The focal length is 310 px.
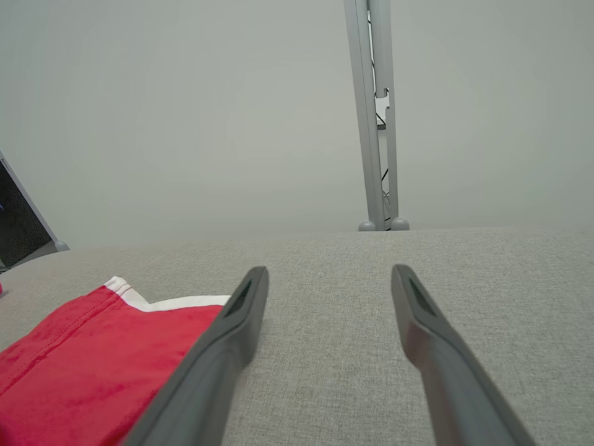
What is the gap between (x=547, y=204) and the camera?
54.8cm

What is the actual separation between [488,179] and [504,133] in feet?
0.28

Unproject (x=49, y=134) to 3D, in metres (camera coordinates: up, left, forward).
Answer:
(0.218, 0.608, 0.811)

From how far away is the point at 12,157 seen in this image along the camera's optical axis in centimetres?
88.5

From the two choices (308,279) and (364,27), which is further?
(364,27)

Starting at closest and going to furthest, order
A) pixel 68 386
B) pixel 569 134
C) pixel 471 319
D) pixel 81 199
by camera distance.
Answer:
1. pixel 68 386
2. pixel 471 319
3. pixel 569 134
4. pixel 81 199

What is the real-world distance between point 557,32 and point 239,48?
1.746ft

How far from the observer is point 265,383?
20.1 cm

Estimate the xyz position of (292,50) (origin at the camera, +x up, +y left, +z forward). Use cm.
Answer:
(31.0, 0.7, 57.4)

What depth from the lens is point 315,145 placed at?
636mm

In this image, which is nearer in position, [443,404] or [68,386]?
[443,404]

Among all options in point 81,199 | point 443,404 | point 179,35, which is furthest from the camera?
point 81,199

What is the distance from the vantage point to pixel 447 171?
583mm

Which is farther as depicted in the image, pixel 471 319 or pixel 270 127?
pixel 270 127

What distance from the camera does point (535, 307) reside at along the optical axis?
21.0 cm

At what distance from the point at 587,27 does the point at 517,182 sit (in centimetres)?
25.4

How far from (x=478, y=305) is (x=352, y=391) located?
12.4 cm

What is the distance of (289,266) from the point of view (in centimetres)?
33.4

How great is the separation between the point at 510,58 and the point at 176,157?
68.9 centimetres

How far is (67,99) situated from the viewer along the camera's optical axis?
2.465 feet

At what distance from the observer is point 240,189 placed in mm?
731

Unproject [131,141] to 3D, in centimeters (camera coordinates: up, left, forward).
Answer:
(18.7, 38.2, 75.7)

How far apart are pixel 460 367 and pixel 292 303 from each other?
0.703 ft
